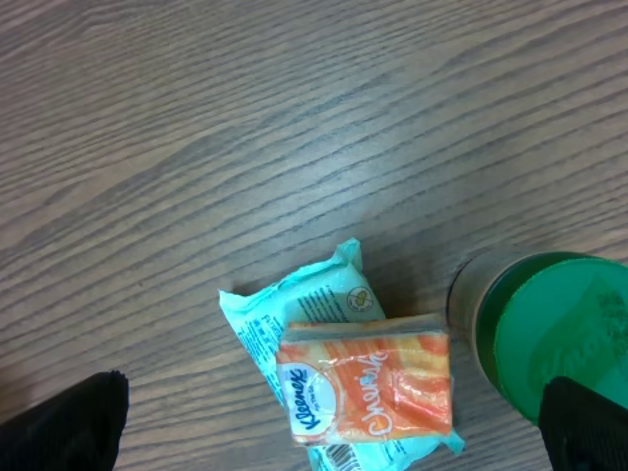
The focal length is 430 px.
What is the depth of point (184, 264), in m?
0.245
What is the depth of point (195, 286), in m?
0.245
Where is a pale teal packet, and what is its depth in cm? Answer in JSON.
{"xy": [323, 294], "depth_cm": 20.8}
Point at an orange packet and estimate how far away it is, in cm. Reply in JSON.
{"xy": [362, 371], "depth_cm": 18.7}
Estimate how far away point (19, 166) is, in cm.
24.9
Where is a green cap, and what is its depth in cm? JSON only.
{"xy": [587, 326], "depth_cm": 15.2}
